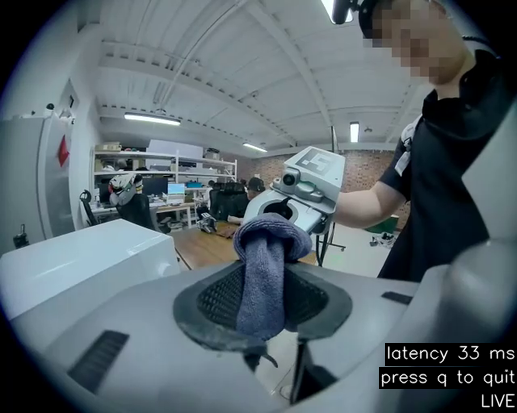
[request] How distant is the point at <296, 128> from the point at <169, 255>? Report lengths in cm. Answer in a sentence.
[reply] Going straight from the point at <169, 255> to the point at <296, 128> covers 403 cm.
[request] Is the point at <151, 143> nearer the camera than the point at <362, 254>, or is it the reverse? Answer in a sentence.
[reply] For the point at <151, 143> versus the point at <362, 254>, closer to the camera is the point at <362, 254>.
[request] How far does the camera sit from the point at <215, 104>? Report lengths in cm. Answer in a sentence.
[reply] The point at <215, 104> is at a depth of 216 cm.
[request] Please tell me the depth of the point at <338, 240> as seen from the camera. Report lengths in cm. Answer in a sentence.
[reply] In camera coordinates, the point at <338, 240> has a depth of 246 cm.
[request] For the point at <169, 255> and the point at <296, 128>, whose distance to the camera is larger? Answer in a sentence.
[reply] Seen from the camera, of the point at <169, 255> and the point at <296, 128> the further one is the point at <296, 128>.
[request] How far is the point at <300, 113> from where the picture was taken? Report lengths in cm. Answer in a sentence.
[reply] Relative to the camera, the point at <300, 113> sits at a depth of 243 cm.
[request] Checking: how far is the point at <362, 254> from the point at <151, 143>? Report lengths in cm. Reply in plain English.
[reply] Straight-line distance, the point at <362, 254> to the point at <151, 143>: 595 cm.
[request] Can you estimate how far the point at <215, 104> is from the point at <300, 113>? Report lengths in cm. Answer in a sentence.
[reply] The segment joining the point at <300, 113> and the point at <215, 104> has a length of 196 cm.
